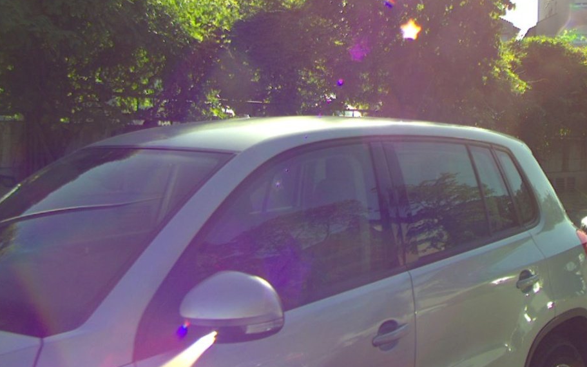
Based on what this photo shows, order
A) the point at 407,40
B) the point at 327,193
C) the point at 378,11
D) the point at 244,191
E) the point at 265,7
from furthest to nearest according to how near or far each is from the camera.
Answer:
the point at 407,40
the point at 378,11
the point at 265,7
the point at 327,193
the point at 244,191

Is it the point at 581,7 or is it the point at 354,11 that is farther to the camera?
the point at 581,7

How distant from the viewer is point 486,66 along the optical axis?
41.5ft

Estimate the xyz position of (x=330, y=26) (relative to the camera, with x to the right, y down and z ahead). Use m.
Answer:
(0.63, -2.65, 11.05)

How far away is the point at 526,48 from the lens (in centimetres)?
1826

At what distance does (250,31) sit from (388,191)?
24.7 feet

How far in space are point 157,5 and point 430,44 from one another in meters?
5.73

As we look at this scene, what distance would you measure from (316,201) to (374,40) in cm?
843

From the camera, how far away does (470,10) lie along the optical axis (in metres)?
11.9

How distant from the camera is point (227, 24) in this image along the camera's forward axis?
10.6m

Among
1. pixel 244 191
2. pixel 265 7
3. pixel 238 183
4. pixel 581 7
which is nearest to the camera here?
pixel 238 183

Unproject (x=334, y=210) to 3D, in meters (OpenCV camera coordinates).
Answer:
(0.24, 0.15, 3.82)

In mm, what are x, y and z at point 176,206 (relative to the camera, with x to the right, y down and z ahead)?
(-604, 113, 3318)

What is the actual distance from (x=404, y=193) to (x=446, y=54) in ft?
30.9

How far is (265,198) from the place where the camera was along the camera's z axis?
2.98 meters

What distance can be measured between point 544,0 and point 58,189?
66.7 metres

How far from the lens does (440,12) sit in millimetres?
11581

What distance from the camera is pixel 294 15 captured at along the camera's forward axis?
37.8ft

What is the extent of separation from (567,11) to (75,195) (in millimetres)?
53468

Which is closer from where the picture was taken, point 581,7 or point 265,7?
point 265,7

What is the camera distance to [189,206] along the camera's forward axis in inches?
133

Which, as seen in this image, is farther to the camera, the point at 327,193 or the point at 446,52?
the point at 446,52

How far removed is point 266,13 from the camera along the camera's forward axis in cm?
1114
